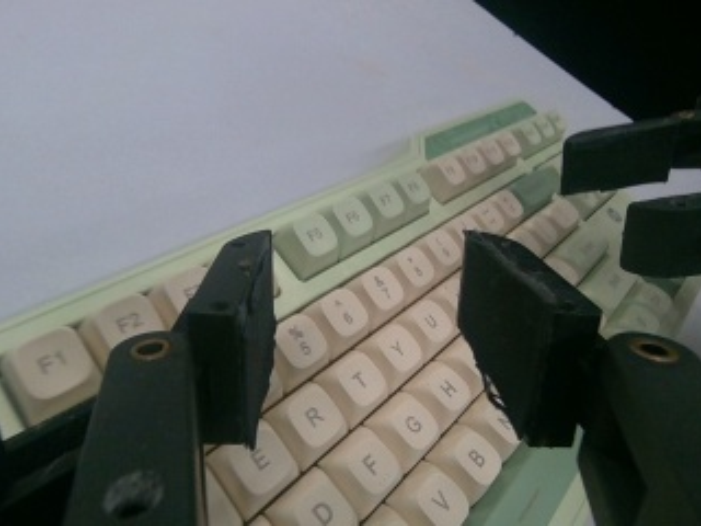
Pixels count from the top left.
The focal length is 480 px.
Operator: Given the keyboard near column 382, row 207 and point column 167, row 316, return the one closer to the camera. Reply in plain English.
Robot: From the camera's viewpoint, the closer of the keyboard near column 382, row 207 and point column 167, row 316 is point column 167, row 316.
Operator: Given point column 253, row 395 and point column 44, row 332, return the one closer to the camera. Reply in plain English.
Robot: From the camera's viewpoint, the closer of point column 253, row 395 and point column 44, row 332 is point column 253, row 395.
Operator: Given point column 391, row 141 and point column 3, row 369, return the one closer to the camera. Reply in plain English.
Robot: From the camera's viewpoint, the closer of point column 391, row 141 and point column 3, row 369 is point column 3, row 369.
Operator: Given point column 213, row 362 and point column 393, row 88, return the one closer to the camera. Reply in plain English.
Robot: From the camera's viewpoint, the closer of point column 213, row 362 and point column 393, row 88 is point column 213, row 362.
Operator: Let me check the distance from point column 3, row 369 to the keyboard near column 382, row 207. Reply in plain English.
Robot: The direct distance between point column 3, row 369 and the keyboard near column 382, row 207 works out to 128 mm.
